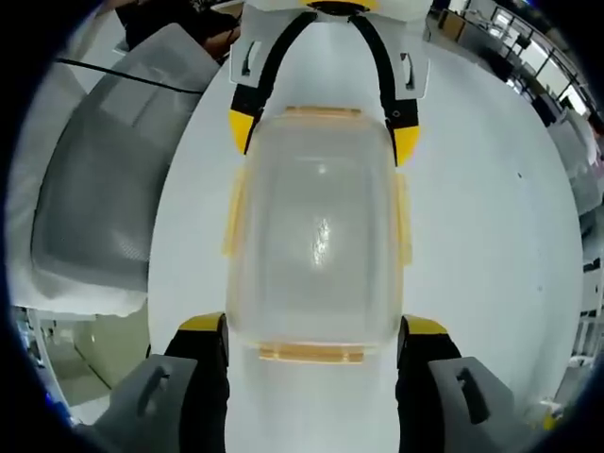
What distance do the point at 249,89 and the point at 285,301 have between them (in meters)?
0.14

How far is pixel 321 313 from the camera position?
114 millimetres

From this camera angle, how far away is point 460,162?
8.21 inches

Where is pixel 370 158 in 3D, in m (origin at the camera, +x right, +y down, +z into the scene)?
(0.046, -0.054, 0.139)

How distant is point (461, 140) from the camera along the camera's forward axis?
0.22 metres

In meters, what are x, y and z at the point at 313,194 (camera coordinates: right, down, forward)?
(0.003, -0.024, 0.135)

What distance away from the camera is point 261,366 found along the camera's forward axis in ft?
0.53

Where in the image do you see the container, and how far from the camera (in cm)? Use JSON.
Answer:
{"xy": [316, 235], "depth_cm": 12.8}

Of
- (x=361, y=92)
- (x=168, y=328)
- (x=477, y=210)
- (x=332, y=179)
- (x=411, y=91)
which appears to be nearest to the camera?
(x=411, y=91)

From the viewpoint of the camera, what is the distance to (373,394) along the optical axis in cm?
14.8

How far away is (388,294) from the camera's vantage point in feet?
0.38

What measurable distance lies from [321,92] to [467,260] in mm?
293

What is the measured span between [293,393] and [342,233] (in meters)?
0.17

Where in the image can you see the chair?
(103, 190)

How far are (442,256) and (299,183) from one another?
16.8 cm

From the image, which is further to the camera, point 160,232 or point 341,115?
point 160,232

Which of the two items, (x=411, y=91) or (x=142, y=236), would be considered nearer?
(x=411, y=91)

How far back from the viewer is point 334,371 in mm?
158

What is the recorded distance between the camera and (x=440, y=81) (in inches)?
10.21
